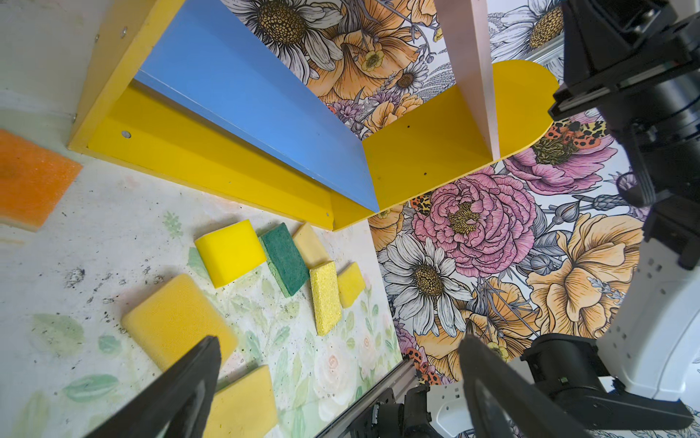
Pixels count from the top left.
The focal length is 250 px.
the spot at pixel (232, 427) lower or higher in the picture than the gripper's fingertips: Lower.
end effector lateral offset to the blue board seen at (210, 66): Left: 0.15 m.
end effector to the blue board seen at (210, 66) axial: 0.26 m.
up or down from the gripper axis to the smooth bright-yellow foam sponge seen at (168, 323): Down.
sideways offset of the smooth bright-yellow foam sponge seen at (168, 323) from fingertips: Left: 0.18 m.
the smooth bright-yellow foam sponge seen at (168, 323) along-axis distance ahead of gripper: 0.13 m.
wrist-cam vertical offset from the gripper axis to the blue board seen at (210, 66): Up: 0.10 m.
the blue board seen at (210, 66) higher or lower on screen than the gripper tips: Higher.
